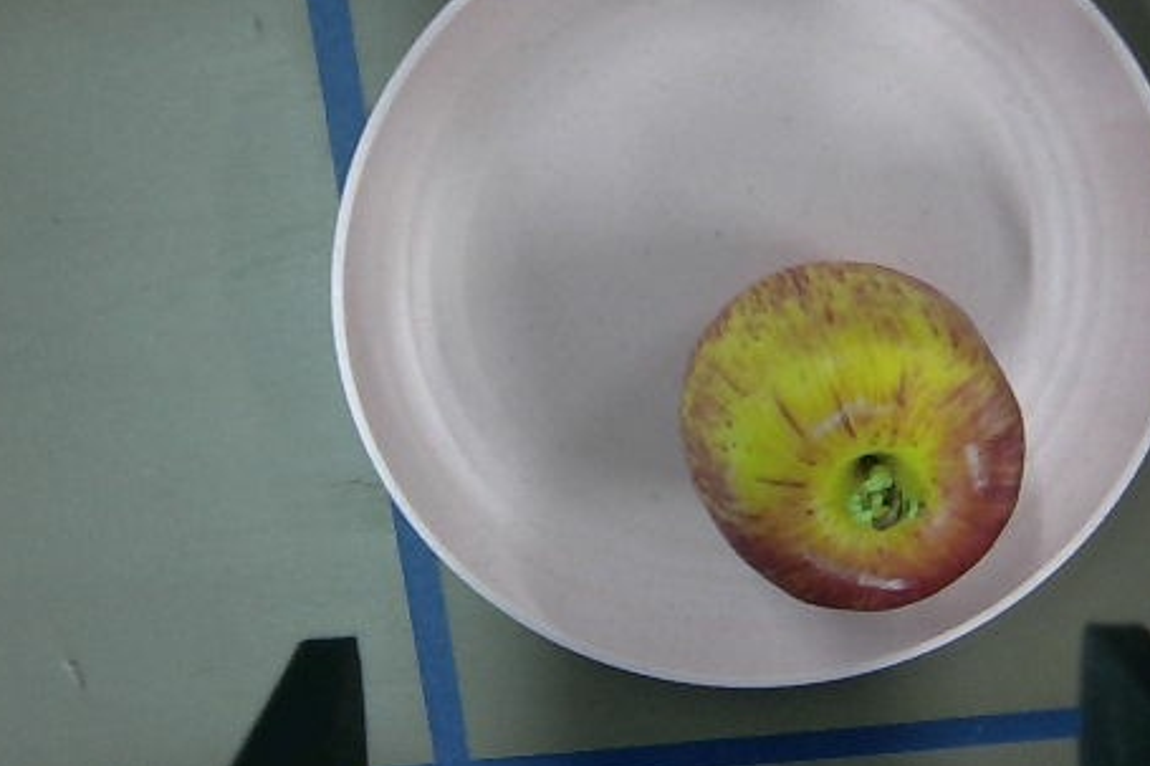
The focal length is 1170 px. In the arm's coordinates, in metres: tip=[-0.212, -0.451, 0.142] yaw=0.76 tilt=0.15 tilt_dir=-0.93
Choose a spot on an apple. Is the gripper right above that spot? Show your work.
Apple: at (853, 425)
Where the gripper would land: (686, 393)
Error right in the image: about 0.032 m
Error up in the image: about 0.003 m
Image right, in the arm's axes = (cos(yaw), sin(yaw)) = (cos(0.76), sin(0.76)) = (0.725, 0.689)
Image up, in the arm's axes = (-sin(yaw), cos(yaw)) = (-0.689, 0.725)
Move = error right * image right + error up * image up = 0.032 * (0.725, 0.689) + 0.003 * (-0.689, 0.725) = (0.021, 0.024) m
Target = tip + move = (-0.212, -0.451) + (0.021, 0.024) = (-0.191, -0.427) m
Distance to move = sqrt(0.021^2 + 0.024^2) = 0.032 m
Lined up (within 0.02 m)? 0.032 >= 0.02, so no
